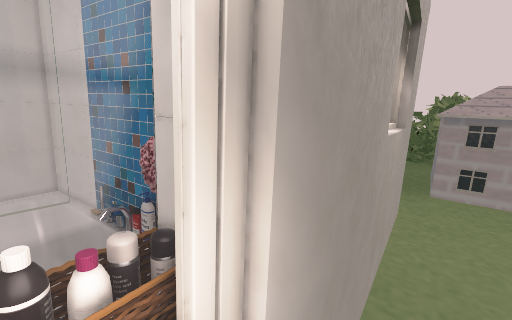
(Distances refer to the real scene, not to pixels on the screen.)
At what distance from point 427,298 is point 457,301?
0.646 m

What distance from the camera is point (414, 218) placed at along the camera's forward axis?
10.517m

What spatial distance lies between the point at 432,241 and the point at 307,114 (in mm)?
10379

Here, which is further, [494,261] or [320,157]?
[494,261]

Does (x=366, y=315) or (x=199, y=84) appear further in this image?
(x=366, y=315)

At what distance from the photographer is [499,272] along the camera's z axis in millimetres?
7062

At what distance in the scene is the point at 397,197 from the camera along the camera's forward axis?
2959 mm

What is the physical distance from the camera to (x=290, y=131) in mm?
441

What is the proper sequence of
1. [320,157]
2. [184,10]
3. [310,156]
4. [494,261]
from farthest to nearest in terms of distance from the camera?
1. [494,261]
2. [320,157]
3. [310,156]
4. [184,10]

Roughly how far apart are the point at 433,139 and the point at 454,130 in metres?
10.750

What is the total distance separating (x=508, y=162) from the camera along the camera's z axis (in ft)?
38.058

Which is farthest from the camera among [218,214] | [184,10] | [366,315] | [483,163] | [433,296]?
[483,163]

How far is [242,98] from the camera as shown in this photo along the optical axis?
39.6cm

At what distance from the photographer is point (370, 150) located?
3.606 ft

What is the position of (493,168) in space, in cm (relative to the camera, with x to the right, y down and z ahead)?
(1088.5, 39.0, 1190.9)

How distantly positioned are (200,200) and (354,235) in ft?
2.949

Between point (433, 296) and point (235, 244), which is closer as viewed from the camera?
point (235, 244)

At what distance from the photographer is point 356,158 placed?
89.6cm

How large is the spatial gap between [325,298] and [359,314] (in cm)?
101.6

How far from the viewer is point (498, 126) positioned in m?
11.591

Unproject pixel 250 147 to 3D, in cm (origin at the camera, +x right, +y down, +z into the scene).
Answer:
(-0.9, -2.1, 43.1)

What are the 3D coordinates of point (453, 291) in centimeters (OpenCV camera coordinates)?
(471.9, 314.2, 620.8)

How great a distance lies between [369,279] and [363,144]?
49.15 inches
